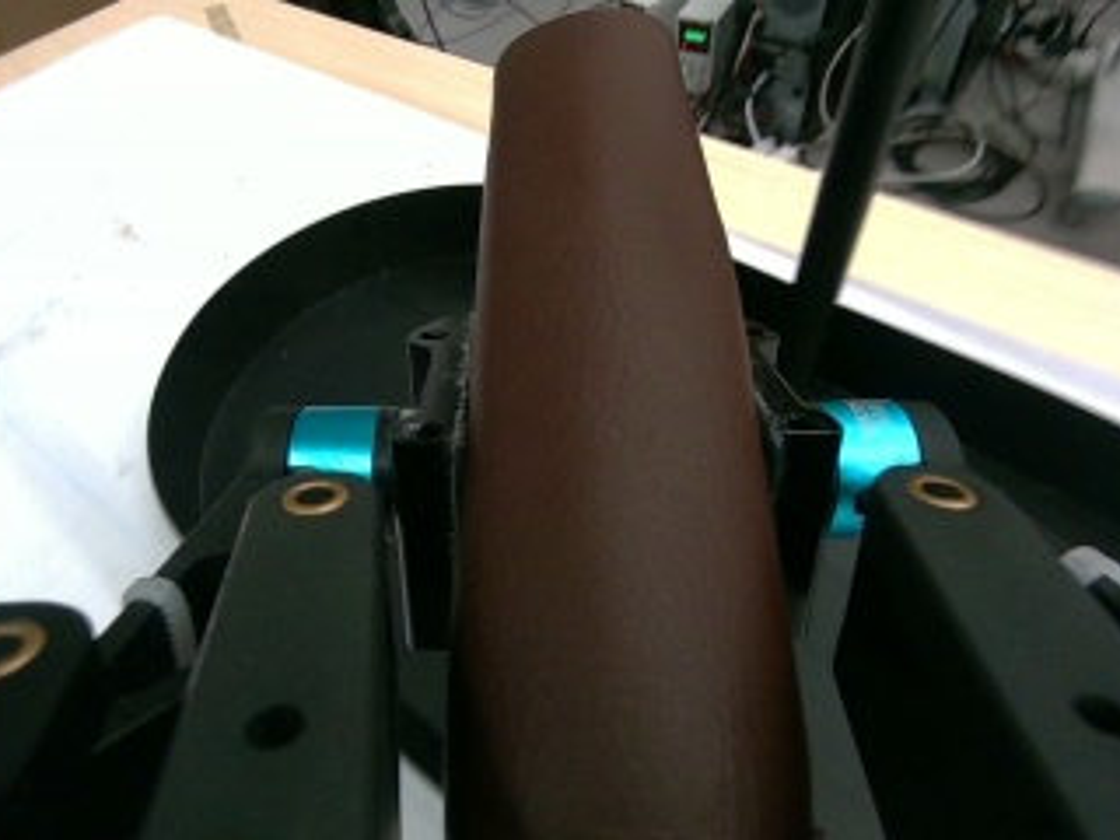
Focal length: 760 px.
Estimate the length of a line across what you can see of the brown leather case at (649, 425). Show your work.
Actual size ≈ 3.3 cm
Endpoints: (467, 425), (754, 425)
Apparent size = 754 − 467 = 287 px
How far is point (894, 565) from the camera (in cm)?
7.2
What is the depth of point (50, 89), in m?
0.390
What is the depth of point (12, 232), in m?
0.310
